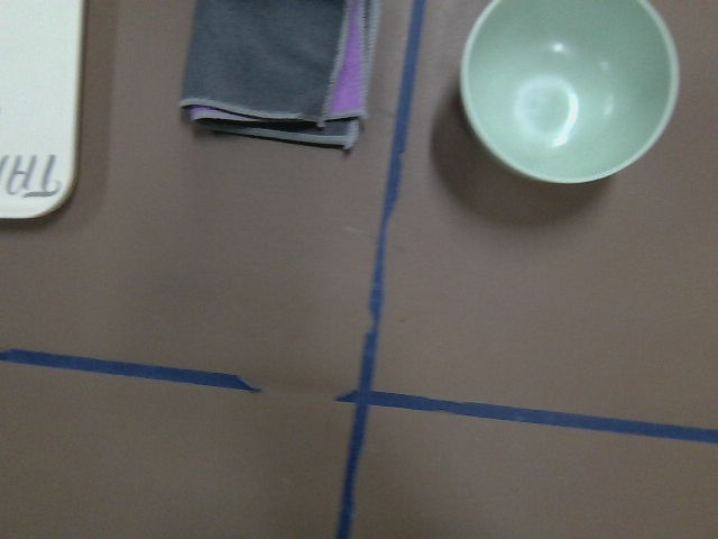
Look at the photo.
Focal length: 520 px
### what is distance of point column 628, row 476 to the camera
I need it in centimeters.
38.8

### Judging from the image, how far is point column 18, row 122 from point column 582, row 289 (centimeters)?
43.6

### Check whether the distance from the camera to point column 652, row 485 is below 90 cm.
Yep.

### Point column 574, row 284 from point column 652, row 485, distance (centimeters)?
16.1

### Checking: how far is point column 687, row 329 from my camera right now (centimeters)?
39.0

### Compute the depth of point column 574, row 284 in camera coordinates. I need it in centimeters.
39.0

### Q: distance between point column 687, row 329 and point column 628, row 476 (centimeters)?
11.9

